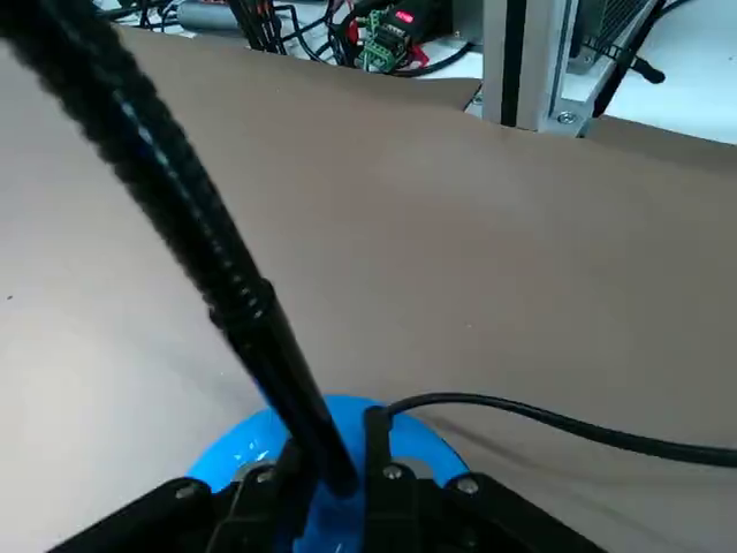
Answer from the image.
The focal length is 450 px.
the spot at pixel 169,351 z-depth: 238 mm
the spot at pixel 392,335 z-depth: 218 mm
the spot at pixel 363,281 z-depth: 241 mm
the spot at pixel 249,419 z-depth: 177 mm
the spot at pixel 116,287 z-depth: 273 mm
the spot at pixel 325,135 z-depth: 322 mm
